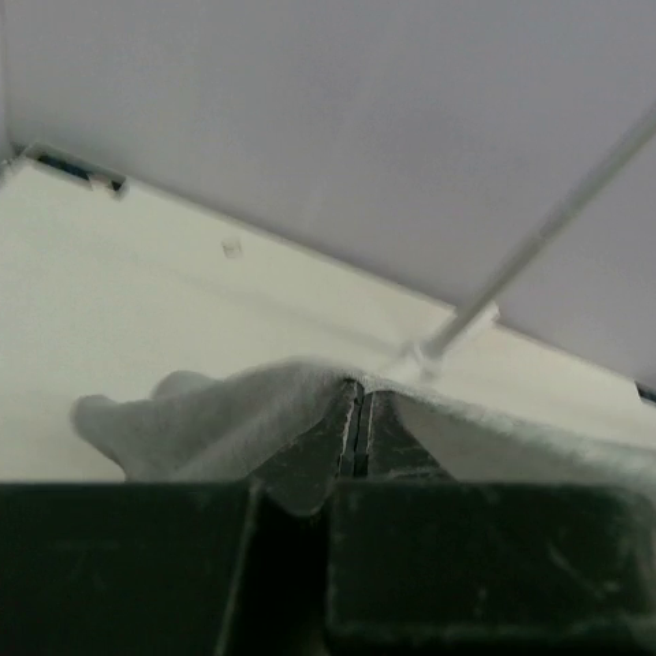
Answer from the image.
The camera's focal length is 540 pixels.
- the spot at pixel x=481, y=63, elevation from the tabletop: 30.2 centimeters.
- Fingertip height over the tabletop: 37.9 centimeters.
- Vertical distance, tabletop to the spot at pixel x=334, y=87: 20.0 centimeters.
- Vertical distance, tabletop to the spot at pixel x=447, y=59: 28.7 centimeters.
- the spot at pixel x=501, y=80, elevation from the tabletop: 29.6 centimeters.
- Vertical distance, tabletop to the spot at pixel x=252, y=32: 21.5 centimeters.
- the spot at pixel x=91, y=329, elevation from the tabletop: 0.0 centimeters.
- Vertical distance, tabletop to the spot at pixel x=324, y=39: 24.4 centimeters.
